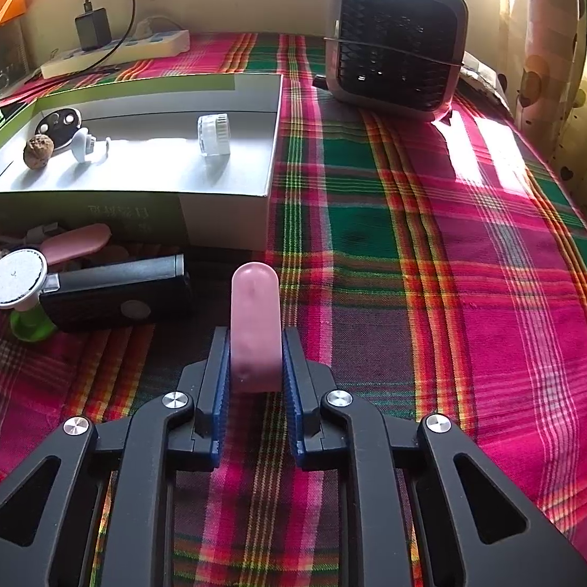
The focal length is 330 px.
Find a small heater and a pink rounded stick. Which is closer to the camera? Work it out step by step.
Small heater: pixel (396, 26), depth ≈ 18.6 cm
Pink rounded stick: pixel (255, 300), depth ≈ 11.6 cm
Compare the depths: 11.6 < 18.6
Closer: pink rounded stick
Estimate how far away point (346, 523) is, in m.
0.046
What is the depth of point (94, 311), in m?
0.124
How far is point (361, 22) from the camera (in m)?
0.196
